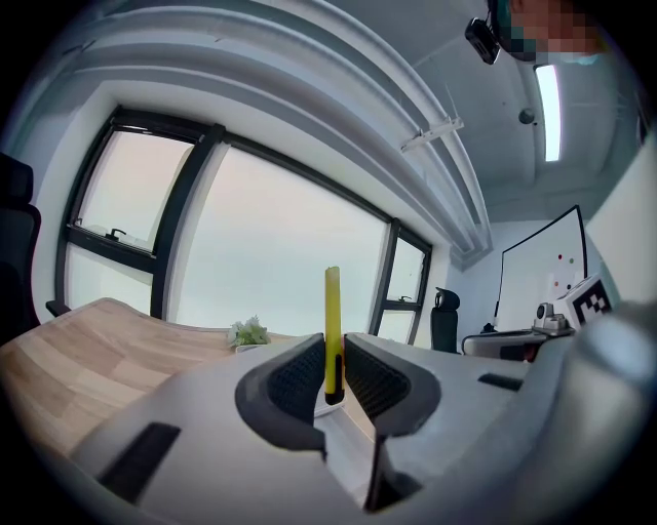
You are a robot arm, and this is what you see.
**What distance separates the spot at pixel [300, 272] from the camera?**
Roughly 1042 mm.

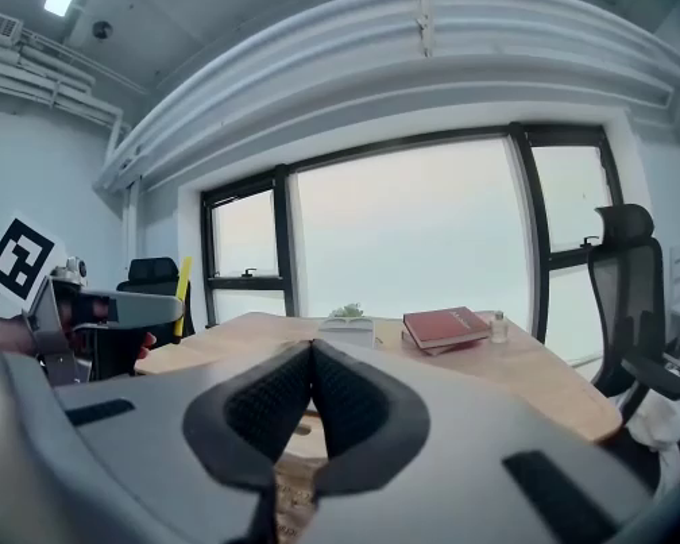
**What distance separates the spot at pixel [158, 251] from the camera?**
Roughly 1469 mm.

